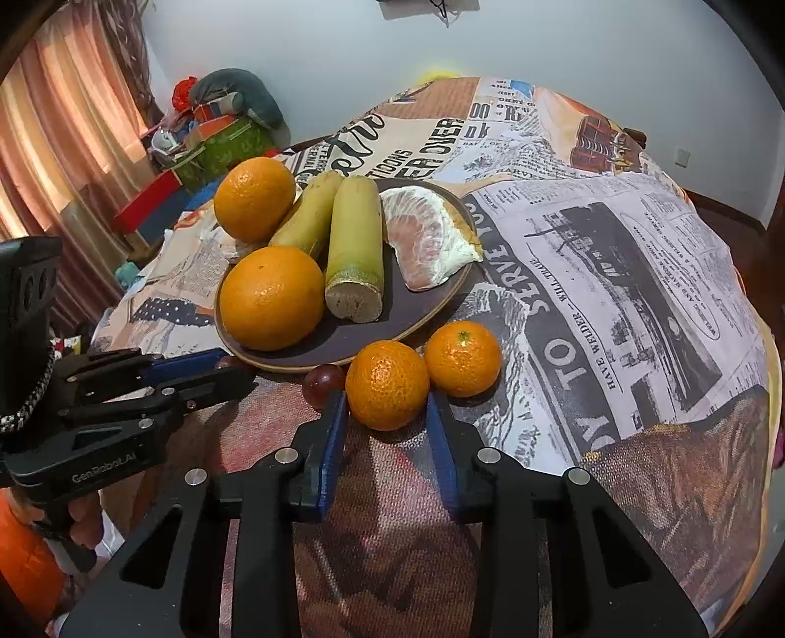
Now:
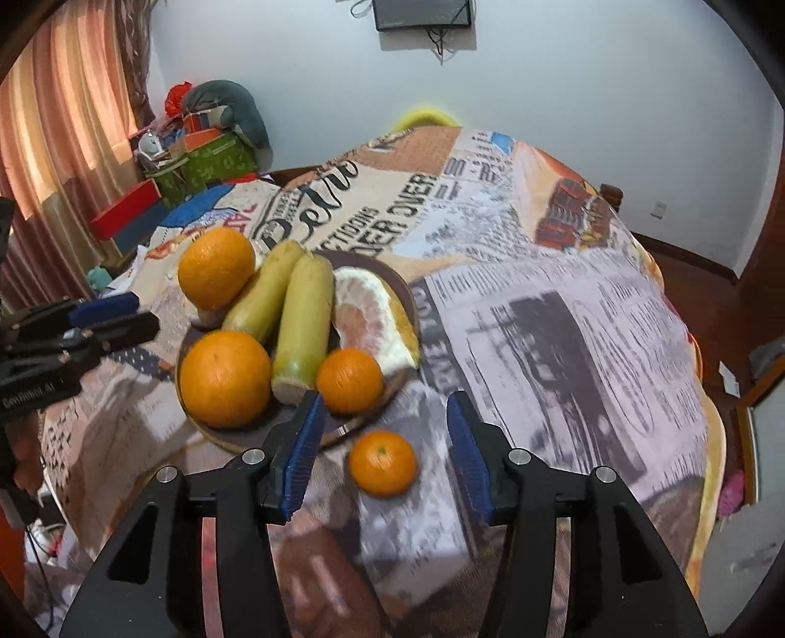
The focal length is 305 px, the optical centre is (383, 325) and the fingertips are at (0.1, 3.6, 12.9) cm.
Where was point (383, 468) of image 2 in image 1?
[468, 351]
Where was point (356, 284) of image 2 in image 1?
[405, 196]
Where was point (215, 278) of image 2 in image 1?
[255, 199]
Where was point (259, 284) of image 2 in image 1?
[301, 208]
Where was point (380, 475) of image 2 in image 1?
[464, 362]
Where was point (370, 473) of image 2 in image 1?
[453, 359]
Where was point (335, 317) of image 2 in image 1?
[387, 231]
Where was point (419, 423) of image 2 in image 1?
[493, 318]
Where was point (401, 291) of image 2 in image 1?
[452, 200]
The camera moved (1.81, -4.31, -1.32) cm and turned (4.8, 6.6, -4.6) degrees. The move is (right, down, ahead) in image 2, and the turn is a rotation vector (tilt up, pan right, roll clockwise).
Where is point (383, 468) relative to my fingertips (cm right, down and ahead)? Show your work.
Same point in image 1: (468, 351)
Lens distortion: too large to triangulate
Depth ≈ 13.1 cm
Right of the camera ≈ 0.0 cm
Down from the camera ≈ 6.6 cm
Offset = (right, down, depth) - fingertips = (0.0, 6.6, 13.1) - (0.1, 3.6, 12.9) = (-0.1, 3.0, 0.2) cm
Between the fingers? no
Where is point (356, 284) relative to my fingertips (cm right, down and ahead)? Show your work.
Same point in image 1: (405, 196)
Lens distortion: too large to triangulate
Depth ≈ 22.3 cm
Right of the camera = (x - centre x) * depth / focal length = (356 - 383) * 22.3 / 305 = -2.0 cm
Down from the camera = (y - centre y) * depth / focal length = (284 - 325) * 22.3 / 305 = -3.0 cm
Offset = (right, down, depth) - fingertips = (-2.0, -3.0, 22.3) - (0.1, 3.6, 12.9) = (-2.1, -6.6, 9.4) cm
Between the fingers? no
